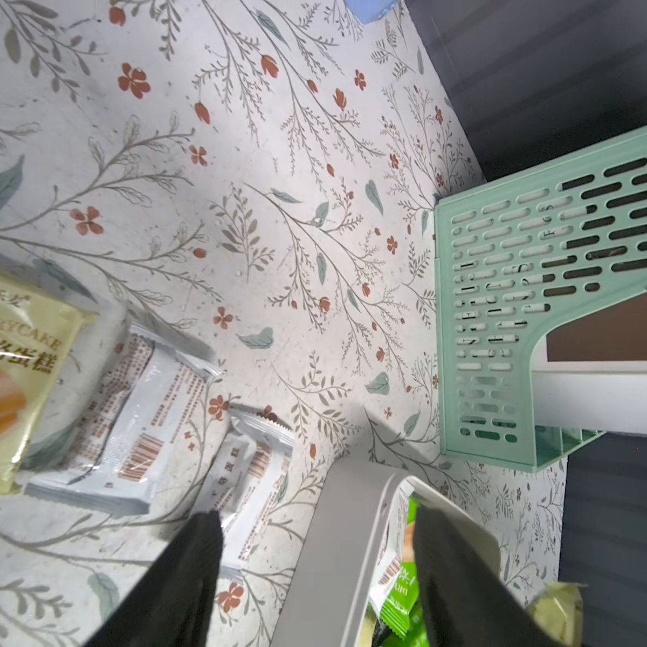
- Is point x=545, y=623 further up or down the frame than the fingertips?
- down
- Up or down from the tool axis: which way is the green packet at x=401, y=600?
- down
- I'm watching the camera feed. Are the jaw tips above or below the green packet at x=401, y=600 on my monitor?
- above
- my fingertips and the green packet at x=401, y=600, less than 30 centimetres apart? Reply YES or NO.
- YES
